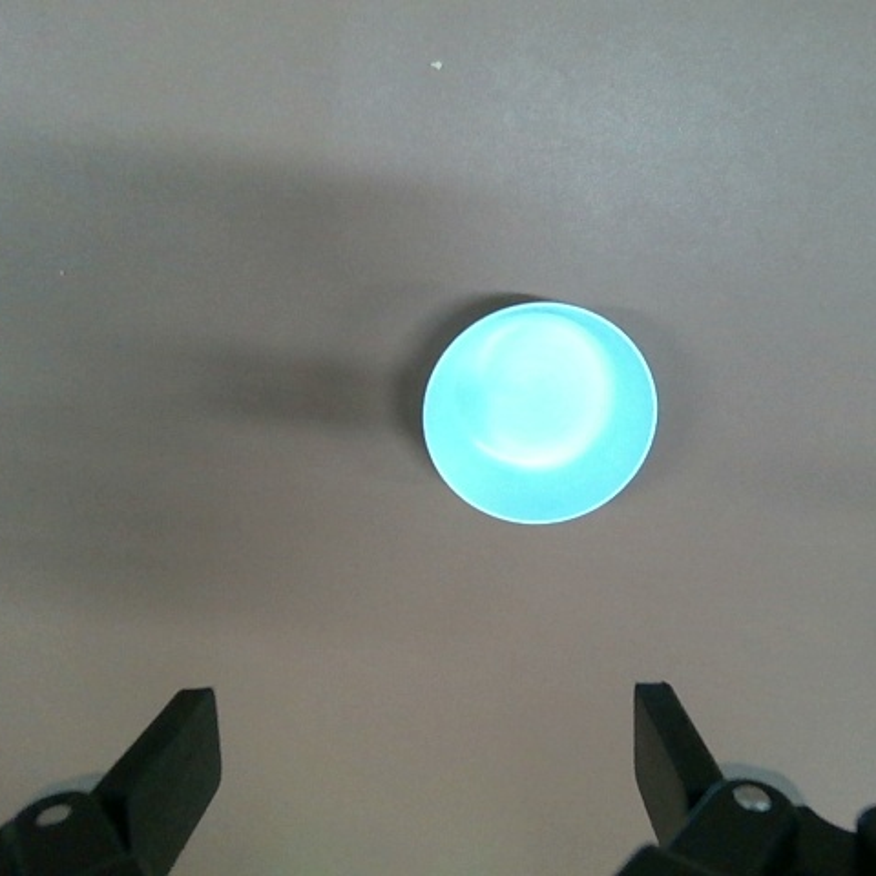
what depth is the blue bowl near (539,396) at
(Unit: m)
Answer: roughly 0.397 meters
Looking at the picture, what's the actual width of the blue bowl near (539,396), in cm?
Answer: roughly 11.9 centimeters
